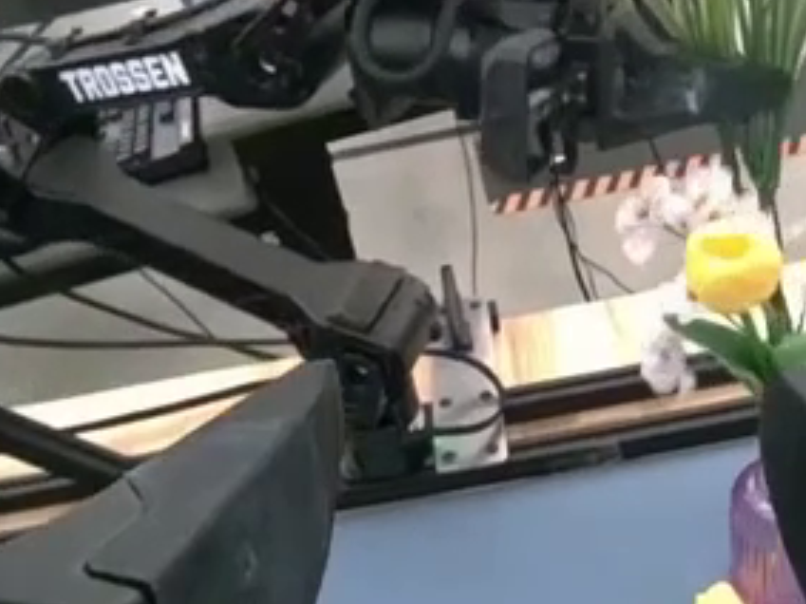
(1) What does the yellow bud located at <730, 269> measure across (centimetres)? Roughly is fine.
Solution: 3 centimetres
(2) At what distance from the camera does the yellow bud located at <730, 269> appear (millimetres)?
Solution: 325 millimetres
